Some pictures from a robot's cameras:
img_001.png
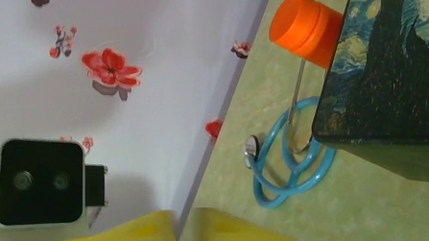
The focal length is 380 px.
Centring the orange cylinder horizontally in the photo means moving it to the left.
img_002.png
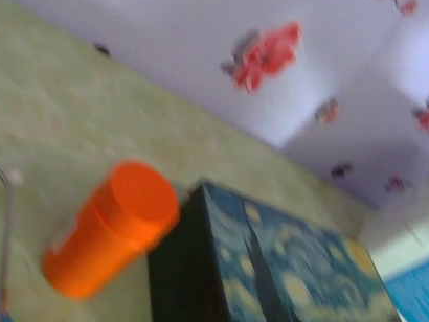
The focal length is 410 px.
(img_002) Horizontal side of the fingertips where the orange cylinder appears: left
